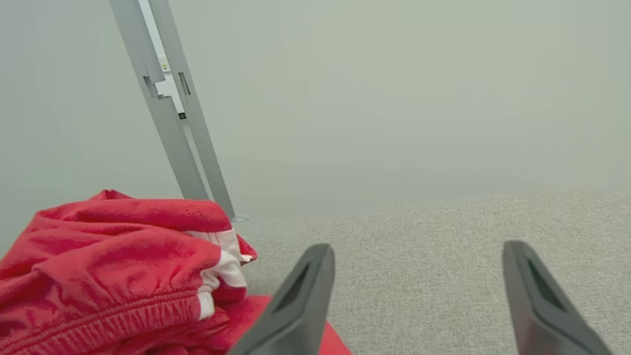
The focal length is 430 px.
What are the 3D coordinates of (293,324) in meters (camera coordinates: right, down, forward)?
(-0.004, 0.028, 0.081)

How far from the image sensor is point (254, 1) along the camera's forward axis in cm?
70.1

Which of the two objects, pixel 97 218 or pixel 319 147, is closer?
pixel 97 218

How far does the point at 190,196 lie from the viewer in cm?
84.4

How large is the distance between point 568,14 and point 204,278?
2.250 ft

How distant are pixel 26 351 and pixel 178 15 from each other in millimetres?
622

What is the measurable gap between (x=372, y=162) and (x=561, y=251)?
46.4 centimetres

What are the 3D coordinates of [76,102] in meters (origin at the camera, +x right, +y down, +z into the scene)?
(-0.385, -0.120, 0.793)

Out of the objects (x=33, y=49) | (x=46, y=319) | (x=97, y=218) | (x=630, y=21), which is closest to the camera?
(x=46, y=319)

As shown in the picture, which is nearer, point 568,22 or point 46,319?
point 46,319

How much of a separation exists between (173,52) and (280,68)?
0.548 feet

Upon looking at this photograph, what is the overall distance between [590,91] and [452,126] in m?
0.24

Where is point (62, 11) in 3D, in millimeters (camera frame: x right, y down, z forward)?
(-375, -247, 742)

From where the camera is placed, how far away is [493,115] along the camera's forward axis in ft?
2.33

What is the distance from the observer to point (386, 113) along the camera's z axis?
0.73m

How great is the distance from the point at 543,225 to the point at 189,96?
60.5 centimetres

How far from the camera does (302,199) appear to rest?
819 mm

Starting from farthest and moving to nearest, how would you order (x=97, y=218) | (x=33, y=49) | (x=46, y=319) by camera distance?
(x=33, y=49), (x=97, y=218), (x=46, y=319)

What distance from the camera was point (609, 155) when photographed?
0.70 metres

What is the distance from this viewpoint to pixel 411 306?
0.975 ft

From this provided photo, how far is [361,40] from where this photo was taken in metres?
0.70

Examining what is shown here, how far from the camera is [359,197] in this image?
79.7cm

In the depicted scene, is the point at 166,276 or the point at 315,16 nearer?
the point at 166,276
